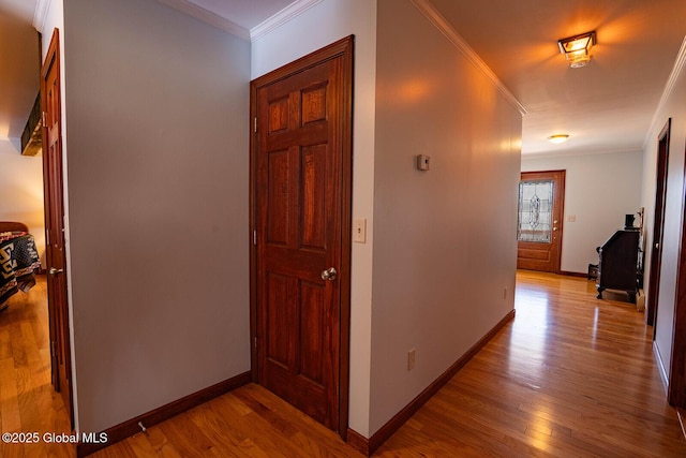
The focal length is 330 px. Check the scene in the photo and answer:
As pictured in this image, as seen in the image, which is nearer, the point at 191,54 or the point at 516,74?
the point at 191,54

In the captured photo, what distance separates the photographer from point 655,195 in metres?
3.66

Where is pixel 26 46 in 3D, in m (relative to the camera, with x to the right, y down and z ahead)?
(-2.34, -1.35, 2.41)

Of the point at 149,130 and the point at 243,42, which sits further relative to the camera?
the point at 243,42

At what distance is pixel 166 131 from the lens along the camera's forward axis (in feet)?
6.08

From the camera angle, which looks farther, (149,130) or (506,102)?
(506,102)

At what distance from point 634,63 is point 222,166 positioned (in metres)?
3.23

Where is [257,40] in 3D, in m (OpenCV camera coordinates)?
(-0.57, -1.26, 2.17)

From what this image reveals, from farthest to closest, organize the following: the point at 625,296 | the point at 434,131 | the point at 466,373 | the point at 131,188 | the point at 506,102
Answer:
1. the point at 625,296
2. the point at 506,102
3. the point at 466,373
4. the point at 434,131
5. the point at 131,188

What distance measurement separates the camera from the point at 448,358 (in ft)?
7.95

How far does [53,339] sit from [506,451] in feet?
9.27

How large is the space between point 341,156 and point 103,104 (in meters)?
1.22

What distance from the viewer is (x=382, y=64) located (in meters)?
1.59

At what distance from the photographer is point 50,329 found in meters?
2.17

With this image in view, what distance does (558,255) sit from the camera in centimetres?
646

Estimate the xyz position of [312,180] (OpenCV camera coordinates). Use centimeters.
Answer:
(-18, -28, 188)

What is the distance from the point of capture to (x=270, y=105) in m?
2.10

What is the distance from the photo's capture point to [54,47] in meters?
1.64

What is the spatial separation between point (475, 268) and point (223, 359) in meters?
2.08

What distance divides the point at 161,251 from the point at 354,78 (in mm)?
1428

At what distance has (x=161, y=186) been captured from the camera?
1848 millimetres

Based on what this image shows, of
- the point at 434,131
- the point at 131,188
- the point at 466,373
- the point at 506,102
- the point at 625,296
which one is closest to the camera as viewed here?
the point at 131,188

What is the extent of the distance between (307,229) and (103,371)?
4.22 feet
